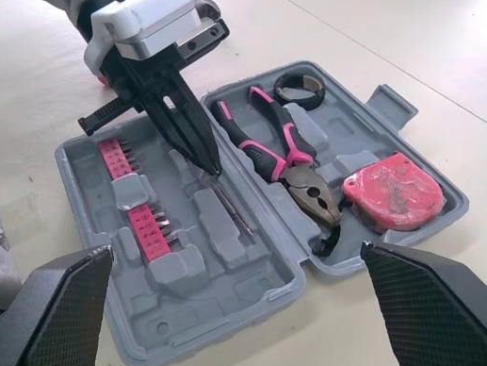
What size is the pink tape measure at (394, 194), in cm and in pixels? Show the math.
Real size ≈ 5.9 cm
Edges: (360, 218), (426, 173)
Size in pixels = √((426 - 360)² + (218 - 173)²) = 80 px
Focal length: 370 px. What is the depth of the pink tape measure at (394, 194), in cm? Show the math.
Distance from the camera = focal length · real size / size in pixels = 370 · 5.9 / 80 = 27.3 cm
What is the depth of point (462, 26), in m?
0.414
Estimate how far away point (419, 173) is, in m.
0.265
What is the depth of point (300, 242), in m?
0.245
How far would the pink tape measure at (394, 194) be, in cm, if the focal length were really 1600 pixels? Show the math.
Distance from the camera = focal length · real size / size in pixels = 1600 · 5.9 / 80 = 118.0 cm
